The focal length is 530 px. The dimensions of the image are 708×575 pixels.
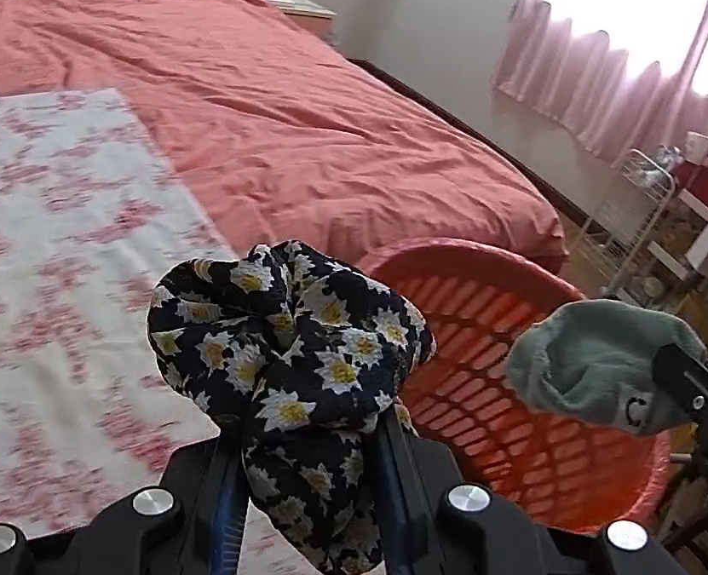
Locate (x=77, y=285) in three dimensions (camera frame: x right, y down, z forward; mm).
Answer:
(-155, 0, 267)

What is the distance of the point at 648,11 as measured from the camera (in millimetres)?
1888

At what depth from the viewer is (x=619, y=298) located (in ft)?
6.47

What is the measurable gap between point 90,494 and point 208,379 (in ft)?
0.45

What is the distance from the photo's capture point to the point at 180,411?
0.762 ft

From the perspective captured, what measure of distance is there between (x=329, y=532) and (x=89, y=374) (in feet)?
0.60

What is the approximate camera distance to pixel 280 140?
3.465 feet

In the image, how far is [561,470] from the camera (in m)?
0.44

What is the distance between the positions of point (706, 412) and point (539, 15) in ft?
8.88

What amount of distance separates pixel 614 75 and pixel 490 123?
809 mm

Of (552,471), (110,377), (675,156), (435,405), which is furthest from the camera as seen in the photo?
(675,156)

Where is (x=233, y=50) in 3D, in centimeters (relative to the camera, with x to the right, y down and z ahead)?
(-36.6, -73.3, 148.2)

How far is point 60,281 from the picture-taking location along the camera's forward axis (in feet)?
0.87

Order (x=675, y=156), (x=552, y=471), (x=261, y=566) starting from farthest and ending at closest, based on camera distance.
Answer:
(x=675, y=156), (x=552, y=471), (x=261, y=566)

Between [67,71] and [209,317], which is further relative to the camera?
[67,71]

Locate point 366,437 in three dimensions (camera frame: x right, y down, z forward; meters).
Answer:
(0.003, 0.028, 0.096)

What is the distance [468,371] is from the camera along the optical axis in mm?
517

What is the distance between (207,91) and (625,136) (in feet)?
6.14

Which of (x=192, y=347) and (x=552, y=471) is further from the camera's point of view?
(x=552, y=471)

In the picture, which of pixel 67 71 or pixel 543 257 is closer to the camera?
pixel 67 71

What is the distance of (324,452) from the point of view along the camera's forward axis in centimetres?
9.1

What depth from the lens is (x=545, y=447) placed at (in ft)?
1.53

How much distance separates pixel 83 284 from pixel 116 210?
77 millimetres
